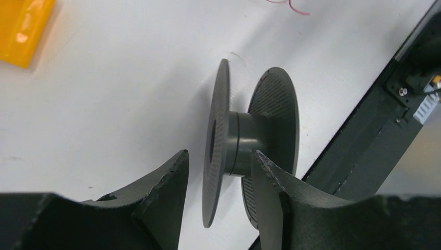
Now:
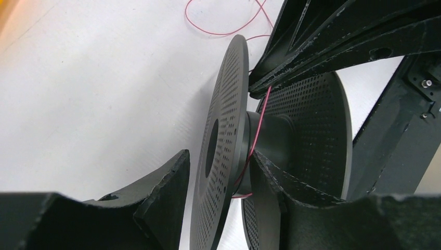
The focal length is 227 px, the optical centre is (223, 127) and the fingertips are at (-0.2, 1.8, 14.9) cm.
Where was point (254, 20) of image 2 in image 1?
[246, 36]
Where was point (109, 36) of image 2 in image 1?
[126, 51]
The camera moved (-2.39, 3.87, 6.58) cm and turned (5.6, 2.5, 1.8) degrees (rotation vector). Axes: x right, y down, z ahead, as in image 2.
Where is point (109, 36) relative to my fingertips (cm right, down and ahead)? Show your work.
In image 1: (126, 51)
Lens distortion: small
With the camera's turn undone = (126, 51) rotated by (-5.6, -2.5, -1.8) degrees = (115, 77)
Shift in y = 77 - 36 = 41 px
Pixels from centre = 77 - 127 = -50 px
Depth = (focal length × move down - pixels from centre × move ahead) / shift = (227 × 3.87 - (-50) × 6.58) / 41 = (878.49 - (-329)) / 41 = 1207.49 / 41 = 29.5 cm
Right of the camera ≈ -15.0 cm
Down from the camera ≈ -12.0 cm
From the fingertips = (right, down, depth) - fingertips = (-15.0, -12.0, 29.5) - (-0.2, 1.8, 14.9) = (-14.8, -13.8, 14.6) cm
Is that point where the fingertips would close? no
